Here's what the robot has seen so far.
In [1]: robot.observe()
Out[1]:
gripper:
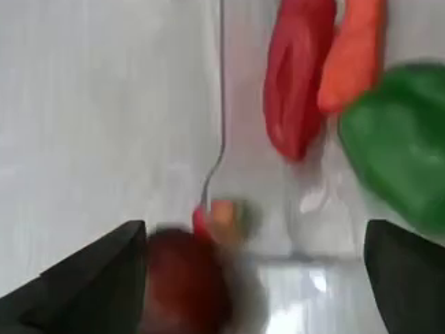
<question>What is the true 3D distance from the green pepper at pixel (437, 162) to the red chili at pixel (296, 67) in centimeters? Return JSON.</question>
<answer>{"result_cm": 9.7}</answer>
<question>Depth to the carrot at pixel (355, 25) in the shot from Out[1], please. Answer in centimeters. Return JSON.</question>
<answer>{"result_cm": 26.1}</answer>
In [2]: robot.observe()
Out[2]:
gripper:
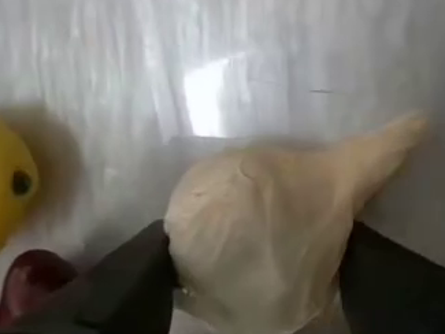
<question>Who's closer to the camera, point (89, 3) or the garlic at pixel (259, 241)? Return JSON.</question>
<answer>{"result": "garlic at pixel (259, 241)"}</answer>
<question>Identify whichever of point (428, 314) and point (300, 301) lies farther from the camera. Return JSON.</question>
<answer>{"result": "point (300, 301)"}</answer>
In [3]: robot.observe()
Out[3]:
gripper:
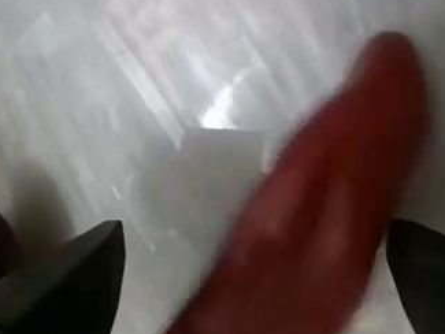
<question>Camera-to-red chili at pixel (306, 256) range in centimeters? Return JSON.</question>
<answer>{"result_cm": 9.8}</answer>
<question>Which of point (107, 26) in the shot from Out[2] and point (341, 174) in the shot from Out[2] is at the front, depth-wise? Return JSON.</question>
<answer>{"result": "point (341, 174) in the shot from Out[2]"}</answer>
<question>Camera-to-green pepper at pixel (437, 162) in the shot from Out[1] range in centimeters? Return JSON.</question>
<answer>{"result_cm": 19.4}</answer>
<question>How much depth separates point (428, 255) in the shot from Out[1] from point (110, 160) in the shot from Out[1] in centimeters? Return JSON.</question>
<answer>{"result_cm": 25.4}</answer>
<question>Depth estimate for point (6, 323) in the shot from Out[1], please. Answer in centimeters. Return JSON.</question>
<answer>{"result_cm": 6.0}</answer>
